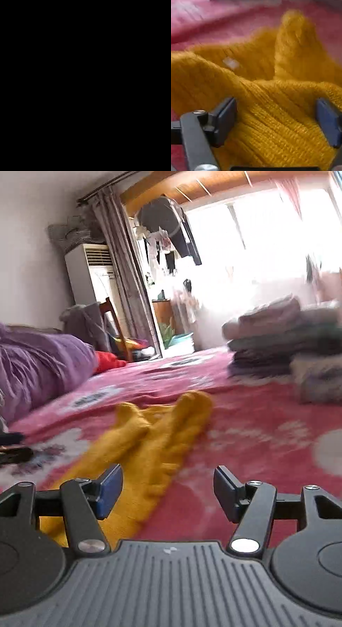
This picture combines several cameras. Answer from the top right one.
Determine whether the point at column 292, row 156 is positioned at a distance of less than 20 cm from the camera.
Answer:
Yes.
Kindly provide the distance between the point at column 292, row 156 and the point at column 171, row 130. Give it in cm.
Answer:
Roughly 6.9 cm.
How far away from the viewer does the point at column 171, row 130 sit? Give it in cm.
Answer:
Roughly 9.6 cm.
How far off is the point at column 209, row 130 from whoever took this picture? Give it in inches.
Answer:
Roughly 3.9 in.
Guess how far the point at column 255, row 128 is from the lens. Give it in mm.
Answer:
Roughly 143 mm.
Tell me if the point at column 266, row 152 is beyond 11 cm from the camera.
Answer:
Yes.
